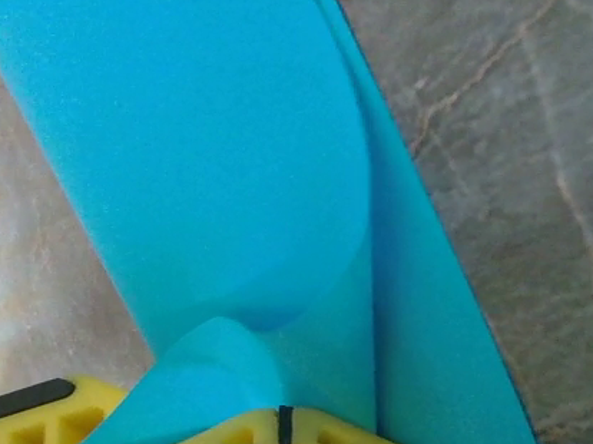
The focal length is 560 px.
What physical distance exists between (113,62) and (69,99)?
24mm

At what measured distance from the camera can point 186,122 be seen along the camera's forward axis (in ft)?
0.314

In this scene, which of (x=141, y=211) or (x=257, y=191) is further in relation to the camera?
(x=141, y=211)

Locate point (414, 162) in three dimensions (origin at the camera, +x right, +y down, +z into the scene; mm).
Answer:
(13, -6, 61)

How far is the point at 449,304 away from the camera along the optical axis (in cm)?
6.3

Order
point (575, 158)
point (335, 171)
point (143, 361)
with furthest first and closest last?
point (143, 361) → point (335, 171) → point (575, 158)

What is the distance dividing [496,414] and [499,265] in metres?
0.018

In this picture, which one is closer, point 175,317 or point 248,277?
point 248,277

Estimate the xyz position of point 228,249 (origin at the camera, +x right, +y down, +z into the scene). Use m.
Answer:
(-0.012, 0.005, 0.099)

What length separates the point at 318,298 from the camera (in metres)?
0.082

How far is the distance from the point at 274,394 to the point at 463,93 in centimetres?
6.4

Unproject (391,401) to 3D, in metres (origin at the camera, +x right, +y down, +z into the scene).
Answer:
(0.013, 0.024, 0.076)

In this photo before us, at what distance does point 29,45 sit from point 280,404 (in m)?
0.096

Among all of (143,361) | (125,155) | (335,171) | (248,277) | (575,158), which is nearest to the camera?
(575,158)

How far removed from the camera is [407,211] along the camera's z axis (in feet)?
0.210

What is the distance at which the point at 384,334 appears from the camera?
7.3 cm

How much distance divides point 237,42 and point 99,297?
0.107 m

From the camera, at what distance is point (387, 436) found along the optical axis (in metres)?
0.079

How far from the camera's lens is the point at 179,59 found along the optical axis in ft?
0.297

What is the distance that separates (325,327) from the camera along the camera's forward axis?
8.2cm

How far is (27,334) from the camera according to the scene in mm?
265

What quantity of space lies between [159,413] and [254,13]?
0.084 m

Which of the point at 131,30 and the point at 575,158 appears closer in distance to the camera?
the point at 575,158
